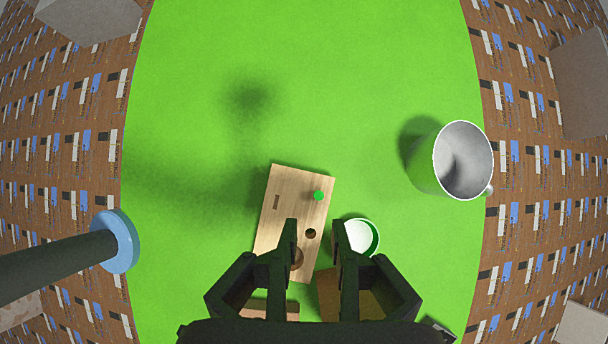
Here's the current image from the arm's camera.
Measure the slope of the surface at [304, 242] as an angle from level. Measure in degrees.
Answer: 1
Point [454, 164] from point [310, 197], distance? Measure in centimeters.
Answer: 19.0
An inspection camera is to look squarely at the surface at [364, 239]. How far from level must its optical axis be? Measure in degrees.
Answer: 90
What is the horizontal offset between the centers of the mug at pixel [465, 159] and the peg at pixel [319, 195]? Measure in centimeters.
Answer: 14.8
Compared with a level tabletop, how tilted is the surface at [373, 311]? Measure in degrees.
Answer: 90
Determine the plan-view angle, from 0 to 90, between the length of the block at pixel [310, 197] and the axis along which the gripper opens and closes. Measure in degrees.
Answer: 78
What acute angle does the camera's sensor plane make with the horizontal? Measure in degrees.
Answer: 2
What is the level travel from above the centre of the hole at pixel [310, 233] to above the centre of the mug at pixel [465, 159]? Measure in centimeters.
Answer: 16.9
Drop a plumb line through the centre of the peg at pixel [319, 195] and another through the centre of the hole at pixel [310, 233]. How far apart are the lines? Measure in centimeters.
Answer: 4.1
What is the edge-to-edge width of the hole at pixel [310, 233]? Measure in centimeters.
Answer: 1.2
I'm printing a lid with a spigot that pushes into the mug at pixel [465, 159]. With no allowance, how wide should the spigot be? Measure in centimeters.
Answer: 7.8
